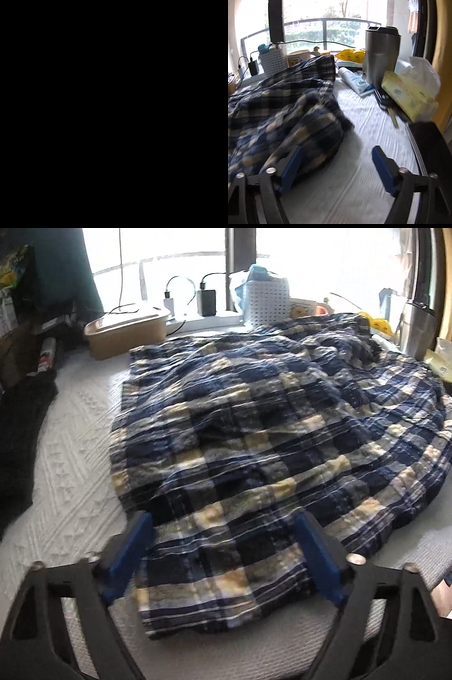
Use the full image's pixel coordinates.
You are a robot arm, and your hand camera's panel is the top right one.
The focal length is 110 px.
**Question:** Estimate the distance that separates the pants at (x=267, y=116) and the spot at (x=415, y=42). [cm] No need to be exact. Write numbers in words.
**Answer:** Eighty-three centimetres

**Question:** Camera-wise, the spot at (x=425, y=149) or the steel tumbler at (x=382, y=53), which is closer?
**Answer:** The spot at (x=425, y=149)

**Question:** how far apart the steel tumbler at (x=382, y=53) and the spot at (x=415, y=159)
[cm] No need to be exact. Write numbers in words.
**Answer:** Twenty-two centimetres

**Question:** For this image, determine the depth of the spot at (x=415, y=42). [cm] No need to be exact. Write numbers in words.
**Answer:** Fifty centimetres

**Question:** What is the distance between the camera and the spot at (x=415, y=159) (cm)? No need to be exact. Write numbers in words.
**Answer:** Fourteen centimetres

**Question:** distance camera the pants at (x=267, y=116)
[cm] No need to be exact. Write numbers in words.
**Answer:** Twenty centimetres

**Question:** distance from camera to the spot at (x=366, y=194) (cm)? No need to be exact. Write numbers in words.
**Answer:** Eleven centimetres

